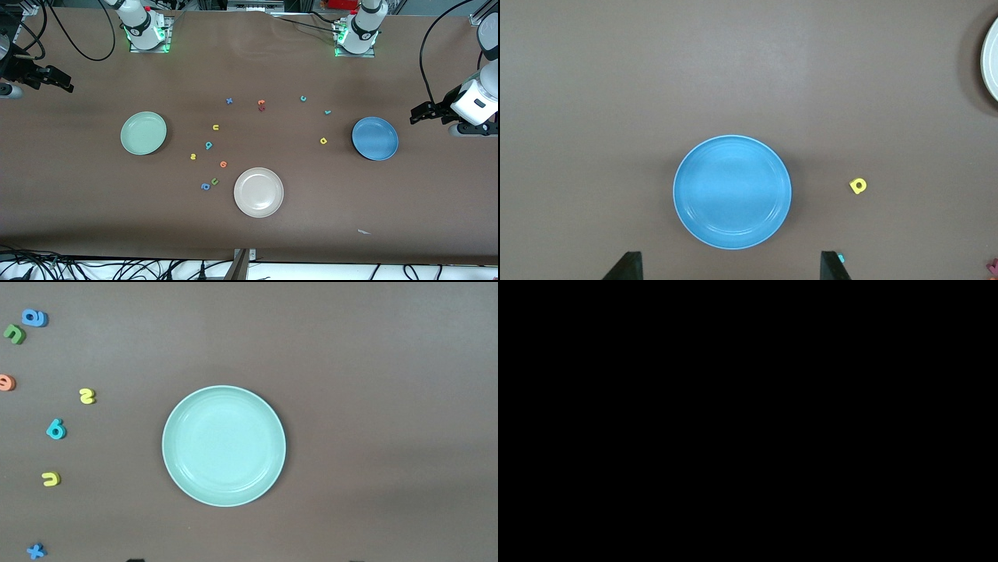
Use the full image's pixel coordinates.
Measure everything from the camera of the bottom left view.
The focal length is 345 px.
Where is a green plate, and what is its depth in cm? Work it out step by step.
Pixel: (224, 446)
Endpoints: (161, 446), (286, 446)
Span in pixels = 286 − 161 = 125 px
Physical span ≈ 20.0 cm
Distance from the camera = focal length × physical span ÷ span in pixels = 345 × 20.0 ÷ 125 = 55.2 cm
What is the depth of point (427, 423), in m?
0.568
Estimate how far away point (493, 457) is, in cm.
57.8
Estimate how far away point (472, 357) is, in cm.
54.8
